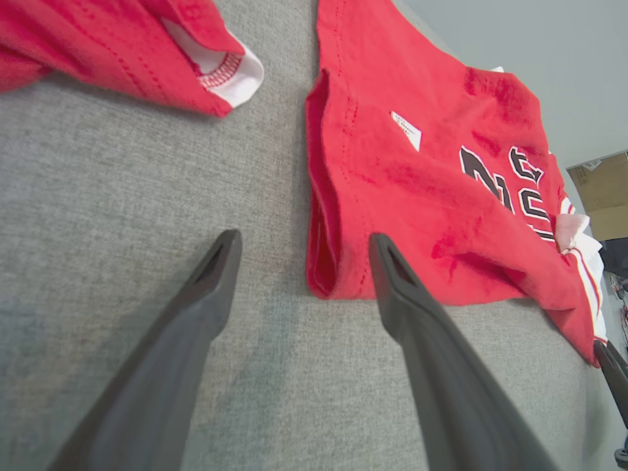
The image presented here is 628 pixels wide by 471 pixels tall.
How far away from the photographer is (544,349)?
0.26 meters

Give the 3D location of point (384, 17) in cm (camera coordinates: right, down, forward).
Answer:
(4.5, -13.9, 20.0)

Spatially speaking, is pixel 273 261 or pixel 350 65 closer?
pixel 273 261

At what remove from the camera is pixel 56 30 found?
7.0cm

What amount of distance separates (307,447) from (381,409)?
4.0 cm

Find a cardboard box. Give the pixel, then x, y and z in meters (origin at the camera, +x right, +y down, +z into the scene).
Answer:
(612,196), at (0.911, -0.119, 0.995)

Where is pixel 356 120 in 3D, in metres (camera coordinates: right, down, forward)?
(0.019, -0.053, 0.148)

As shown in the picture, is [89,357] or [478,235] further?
[478,235]

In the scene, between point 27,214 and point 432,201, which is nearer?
point 27,214

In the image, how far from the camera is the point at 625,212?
987 millimetres

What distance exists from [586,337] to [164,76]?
0.39 meters

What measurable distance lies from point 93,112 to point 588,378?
45.4 centimetres

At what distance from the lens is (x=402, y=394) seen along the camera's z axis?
0.496 feet

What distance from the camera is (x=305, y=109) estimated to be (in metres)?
0.14

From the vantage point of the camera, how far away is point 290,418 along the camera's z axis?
11.3cm

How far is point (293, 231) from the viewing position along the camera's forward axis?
12.6 cm

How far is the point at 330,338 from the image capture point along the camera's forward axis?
130 millimetres

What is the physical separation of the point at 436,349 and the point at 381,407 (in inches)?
3.42
